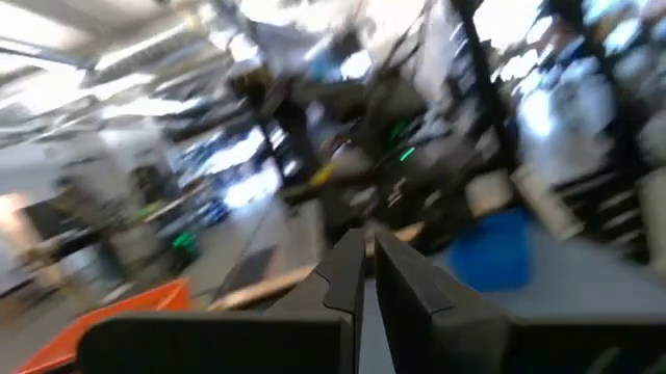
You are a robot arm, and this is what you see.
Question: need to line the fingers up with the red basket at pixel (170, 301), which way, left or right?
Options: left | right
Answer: left

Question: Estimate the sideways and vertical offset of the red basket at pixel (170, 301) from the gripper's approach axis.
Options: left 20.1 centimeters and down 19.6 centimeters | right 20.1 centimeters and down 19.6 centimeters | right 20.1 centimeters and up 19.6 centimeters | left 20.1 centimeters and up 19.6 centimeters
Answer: left 20.1 centimeters and down 19.6 centimeters

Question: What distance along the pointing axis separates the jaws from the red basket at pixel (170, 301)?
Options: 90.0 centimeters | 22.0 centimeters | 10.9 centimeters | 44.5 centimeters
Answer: 22.0 centimeters

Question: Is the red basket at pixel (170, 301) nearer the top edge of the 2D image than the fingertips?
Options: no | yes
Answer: no

